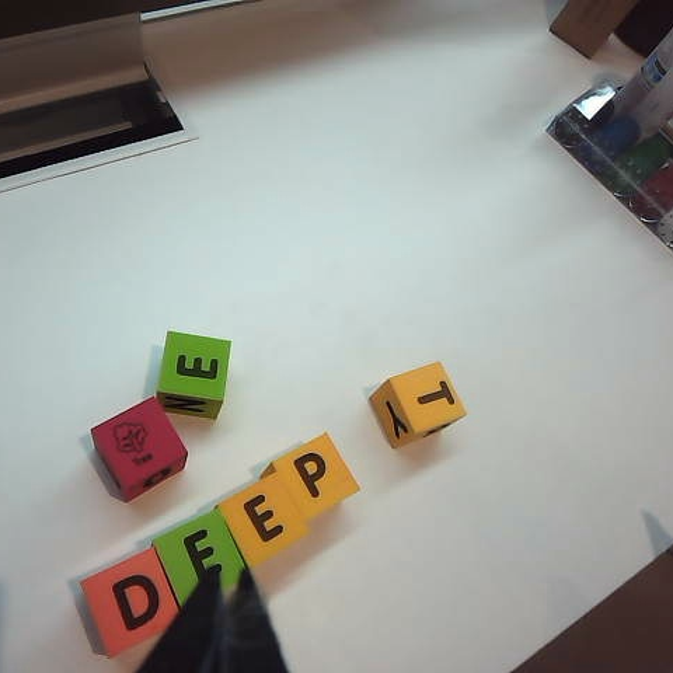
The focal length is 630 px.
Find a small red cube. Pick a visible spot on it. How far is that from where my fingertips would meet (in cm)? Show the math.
Where the fingertips would meet: pixel (227, 593), depth ≈ 9.5 cm
Small red cube: pixel (139, 446), depth ≈ 45.3 cm
Ahead = object depth - fingertip depth = 45.3 - 9.5 = 35.8 cm
Right of the fingertips ≈ -9.8 cm
Down from the fingertips ≈ 3.9 cm
Straight-line distance = √(ahead² + right² + down²) = √(35.8² + (-9.8)² + 3.9²) = 37.3 cm
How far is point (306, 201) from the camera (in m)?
0.636
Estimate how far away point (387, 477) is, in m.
0.537
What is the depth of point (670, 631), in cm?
63.5
